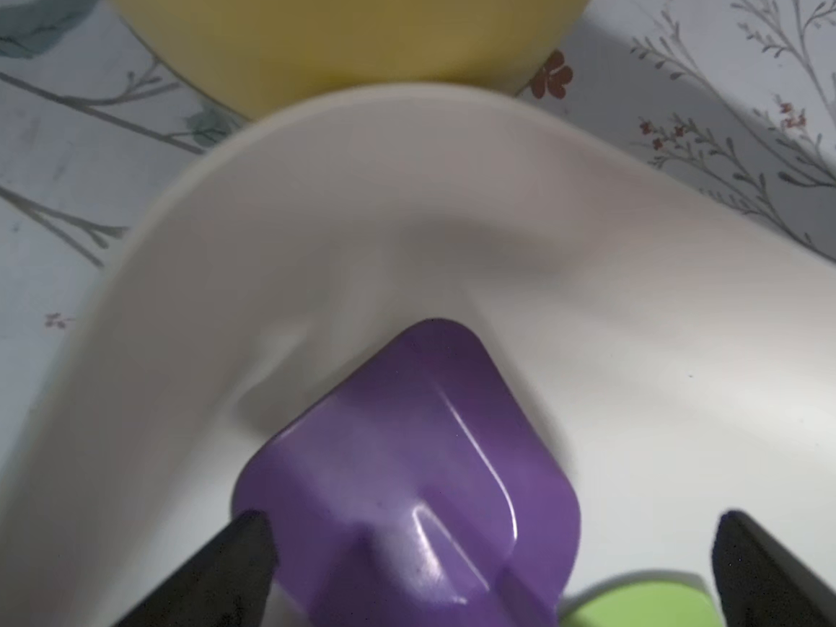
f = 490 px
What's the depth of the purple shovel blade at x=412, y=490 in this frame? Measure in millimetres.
I'd estimate 129 millimetres.
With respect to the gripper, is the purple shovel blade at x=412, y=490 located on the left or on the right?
It's left for the purple shovel blade at x=412, y=490.
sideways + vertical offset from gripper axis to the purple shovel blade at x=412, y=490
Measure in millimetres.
It's 21 millimetres to the left and 22 millimetres down in the gripper's frame.
